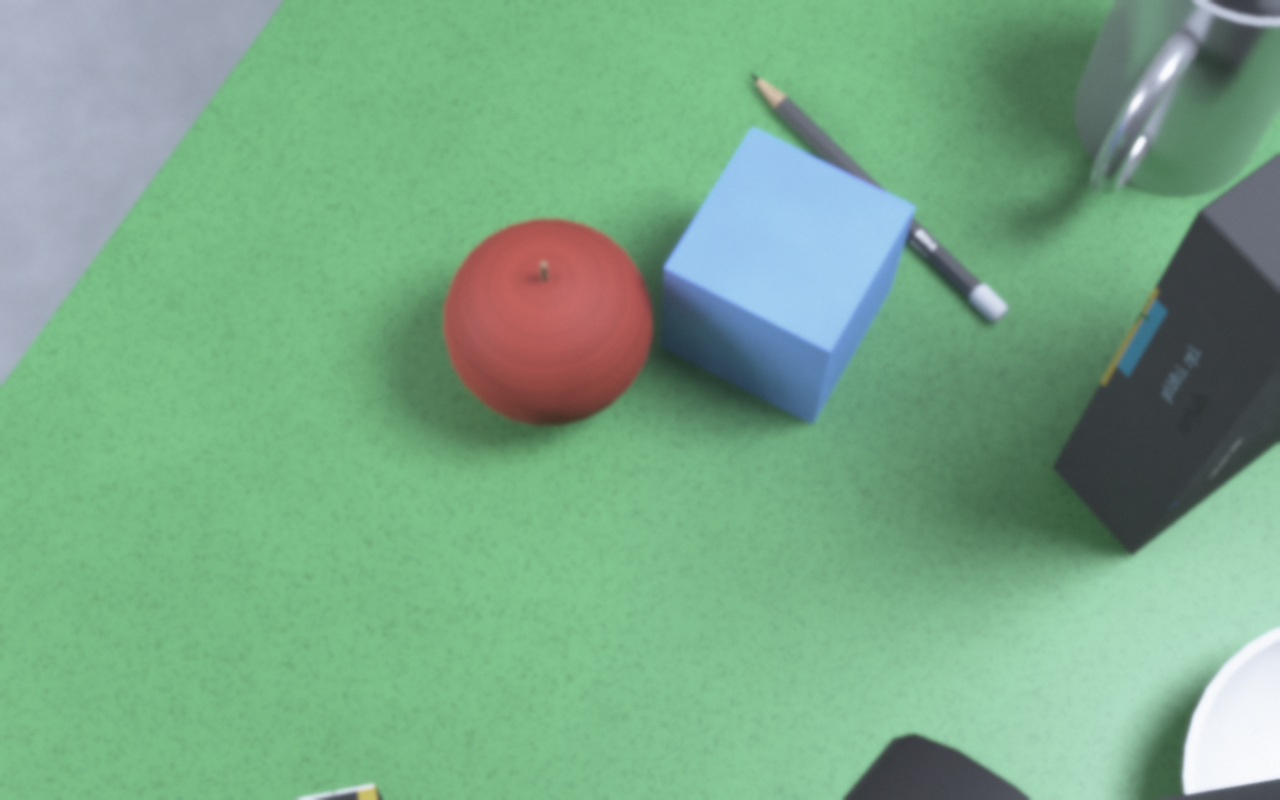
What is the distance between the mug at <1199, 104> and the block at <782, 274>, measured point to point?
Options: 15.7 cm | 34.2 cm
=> 15.7 cm
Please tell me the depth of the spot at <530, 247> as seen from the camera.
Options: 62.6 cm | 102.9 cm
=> 62.6 cm
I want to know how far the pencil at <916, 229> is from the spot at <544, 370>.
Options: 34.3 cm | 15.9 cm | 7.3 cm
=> 15.9 cm
